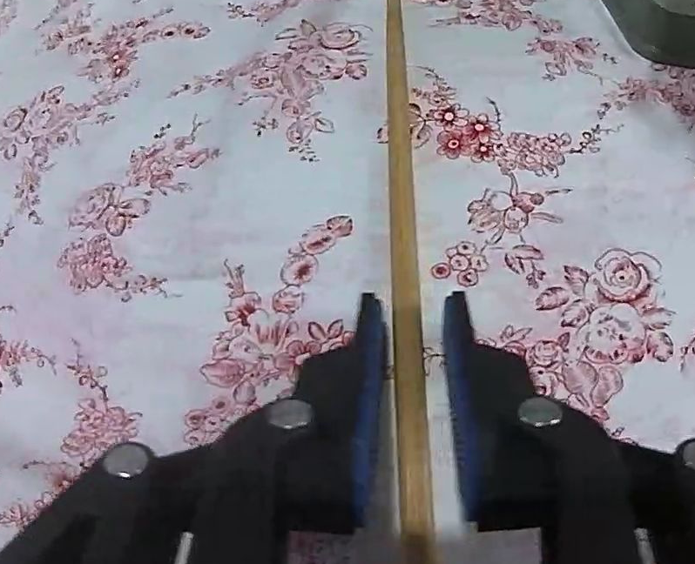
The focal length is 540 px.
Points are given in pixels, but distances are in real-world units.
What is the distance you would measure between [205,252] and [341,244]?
0.04 m

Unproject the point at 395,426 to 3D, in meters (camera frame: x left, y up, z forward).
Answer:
(-0.010, -0.034, 0.121)

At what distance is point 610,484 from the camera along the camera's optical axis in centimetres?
6.4

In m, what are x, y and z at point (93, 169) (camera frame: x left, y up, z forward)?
(0.090, 0.036, 0.170)

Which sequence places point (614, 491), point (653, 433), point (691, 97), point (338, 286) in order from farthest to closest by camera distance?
point (691, 97) > point (338, 286) > point (653, 433) > point (614, 491)

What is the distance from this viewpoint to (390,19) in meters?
0.19

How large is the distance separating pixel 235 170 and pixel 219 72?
0.05 metres

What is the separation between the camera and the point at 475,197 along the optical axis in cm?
15.0

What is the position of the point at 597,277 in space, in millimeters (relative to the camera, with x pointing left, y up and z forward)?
(-67, 0, 134)

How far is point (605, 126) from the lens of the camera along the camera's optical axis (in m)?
0.16

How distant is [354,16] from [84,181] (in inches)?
4.88

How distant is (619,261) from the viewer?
0.14m

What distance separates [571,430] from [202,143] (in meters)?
0.14

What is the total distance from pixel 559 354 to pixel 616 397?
1.8 centimetres

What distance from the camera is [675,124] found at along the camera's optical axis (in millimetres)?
156

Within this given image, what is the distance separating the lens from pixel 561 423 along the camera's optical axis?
77 millimetres

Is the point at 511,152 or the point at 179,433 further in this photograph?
the point at 511,152

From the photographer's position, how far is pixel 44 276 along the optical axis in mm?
151

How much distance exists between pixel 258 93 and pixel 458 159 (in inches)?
2.99

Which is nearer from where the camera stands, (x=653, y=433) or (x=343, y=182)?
(x=653, y=433)

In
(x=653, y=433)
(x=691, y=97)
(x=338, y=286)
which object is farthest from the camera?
(x=691, y=97)

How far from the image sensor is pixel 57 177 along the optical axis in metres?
0.17

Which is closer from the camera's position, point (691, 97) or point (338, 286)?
point (338, 286)
